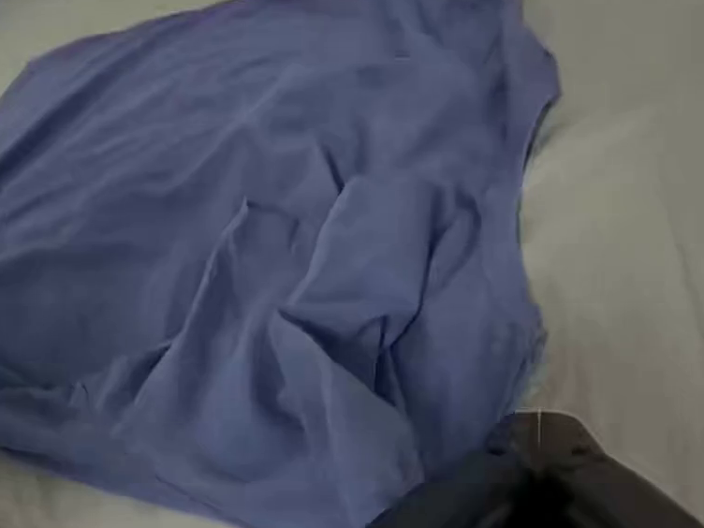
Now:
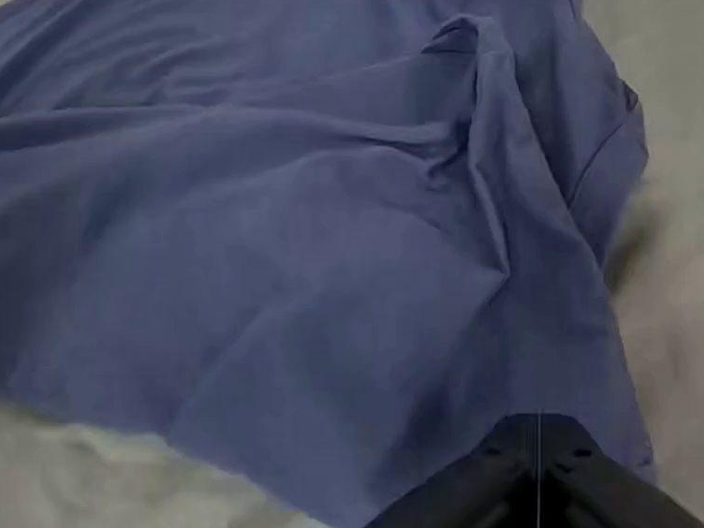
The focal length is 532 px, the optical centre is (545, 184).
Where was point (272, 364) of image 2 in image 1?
[344, 194]
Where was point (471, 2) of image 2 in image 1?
[449, 22]
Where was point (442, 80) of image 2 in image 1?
[438, 56]
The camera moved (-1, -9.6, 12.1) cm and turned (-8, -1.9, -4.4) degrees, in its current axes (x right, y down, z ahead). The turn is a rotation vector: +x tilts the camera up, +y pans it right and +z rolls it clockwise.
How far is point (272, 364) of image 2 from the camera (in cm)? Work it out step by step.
In image 1: (344, 194)
Lens distortion: too large to triangulate
Depth ≈ 14.7 cm
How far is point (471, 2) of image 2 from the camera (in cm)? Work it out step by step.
In image 1: (449, 22)
Lens distortion: too large to triangulate
Depth ≈ 25.7 cm
